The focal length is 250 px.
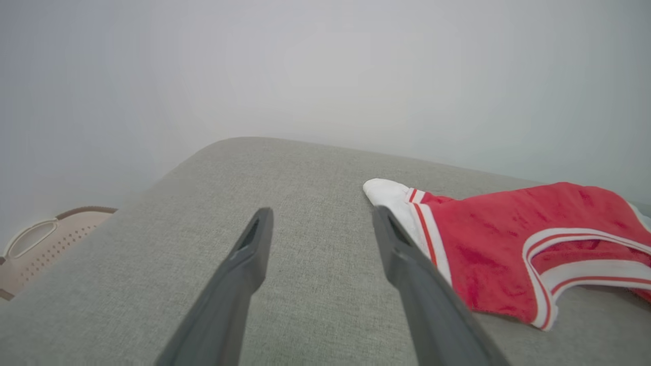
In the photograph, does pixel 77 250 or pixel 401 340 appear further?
pixel 77 250

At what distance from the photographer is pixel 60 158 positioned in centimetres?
59.0

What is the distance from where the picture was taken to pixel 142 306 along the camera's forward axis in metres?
0.20

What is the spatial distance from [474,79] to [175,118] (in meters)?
0.68

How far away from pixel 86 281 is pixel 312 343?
22.3 cm

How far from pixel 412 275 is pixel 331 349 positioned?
146 millimetres

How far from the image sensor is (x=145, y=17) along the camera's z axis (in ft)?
1.69

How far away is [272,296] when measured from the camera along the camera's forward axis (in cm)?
21.1

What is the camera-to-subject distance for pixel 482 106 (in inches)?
19.55

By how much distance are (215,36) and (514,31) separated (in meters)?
0.57

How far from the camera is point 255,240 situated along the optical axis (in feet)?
0.27

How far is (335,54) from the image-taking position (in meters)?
0.50

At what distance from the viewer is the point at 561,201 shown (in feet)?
0.85

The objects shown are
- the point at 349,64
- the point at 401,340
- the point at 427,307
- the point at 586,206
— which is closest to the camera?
the point at 427,307

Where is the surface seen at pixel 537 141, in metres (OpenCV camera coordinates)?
(0.448, -0.072, 0.510)

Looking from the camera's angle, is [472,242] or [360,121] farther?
[360,121]

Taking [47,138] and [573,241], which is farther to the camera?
[47,138]

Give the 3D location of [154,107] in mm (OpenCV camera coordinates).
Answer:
(-421, -170, 613)

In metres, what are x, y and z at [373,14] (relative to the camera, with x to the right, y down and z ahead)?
(0.091, -0.294, 0.451)

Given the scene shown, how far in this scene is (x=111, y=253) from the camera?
0.25 meters

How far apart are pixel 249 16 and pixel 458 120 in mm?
474

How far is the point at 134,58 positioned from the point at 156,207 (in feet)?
1.51

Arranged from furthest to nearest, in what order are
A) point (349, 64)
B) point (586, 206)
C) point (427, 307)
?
point (349, 64) > point (586, 206) > point (427, 307)
